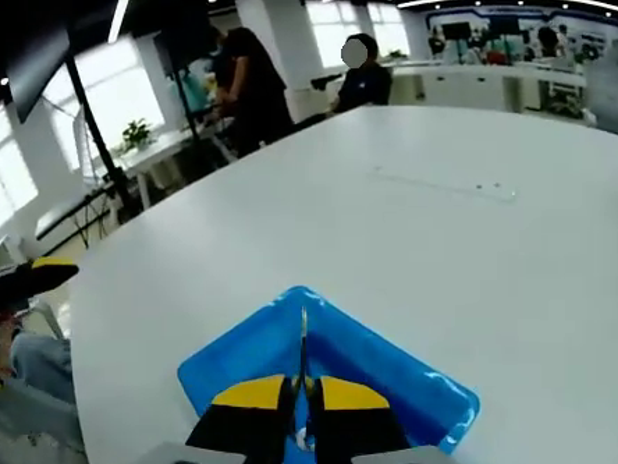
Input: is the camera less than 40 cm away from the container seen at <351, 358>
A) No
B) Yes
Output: B)
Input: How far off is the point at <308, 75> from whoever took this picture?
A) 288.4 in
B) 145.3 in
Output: B)
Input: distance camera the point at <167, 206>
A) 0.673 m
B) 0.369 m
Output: A)
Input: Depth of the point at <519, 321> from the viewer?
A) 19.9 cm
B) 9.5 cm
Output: A)
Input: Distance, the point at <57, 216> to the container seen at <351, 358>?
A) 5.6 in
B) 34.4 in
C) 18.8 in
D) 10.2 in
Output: B)
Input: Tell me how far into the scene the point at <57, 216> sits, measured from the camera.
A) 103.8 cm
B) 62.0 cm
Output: B)
